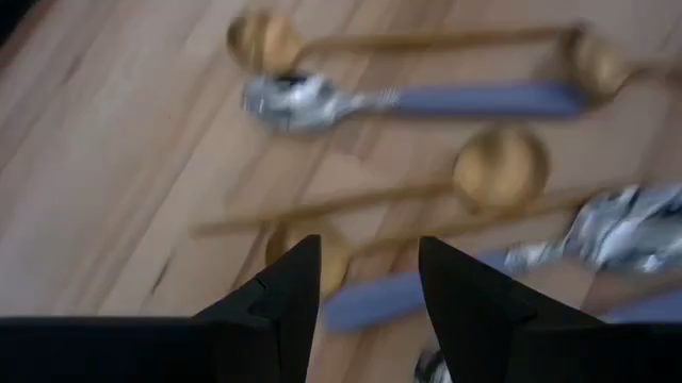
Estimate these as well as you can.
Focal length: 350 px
depth of the surface at [534, 143]:
15.1 centimetres
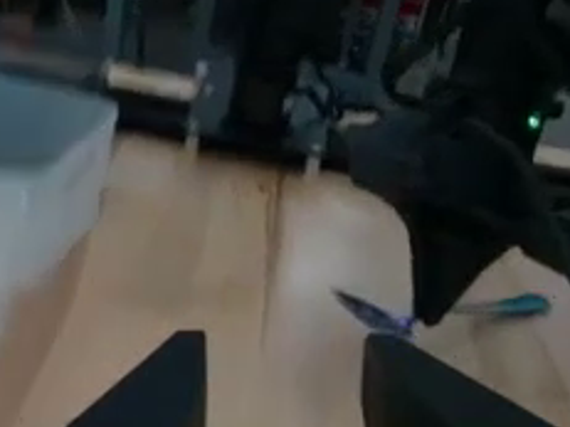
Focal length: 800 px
depth of the surface at [151, 1]:
334.1 centimetres
